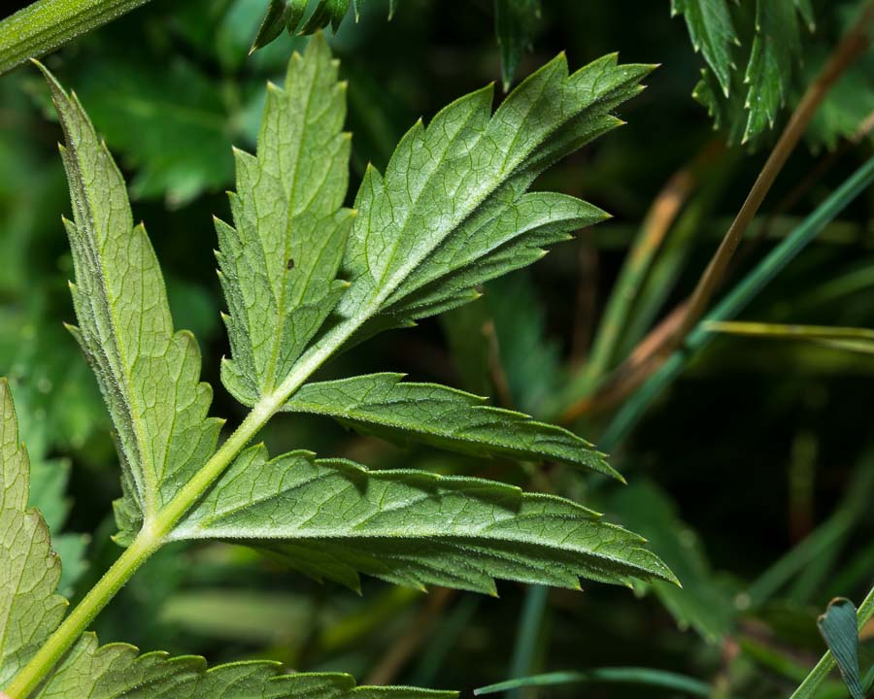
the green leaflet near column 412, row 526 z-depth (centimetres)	11
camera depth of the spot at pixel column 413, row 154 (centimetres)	11
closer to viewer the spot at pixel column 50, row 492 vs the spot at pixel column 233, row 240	spot at pixel column 233, row 240
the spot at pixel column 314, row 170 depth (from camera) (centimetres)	11
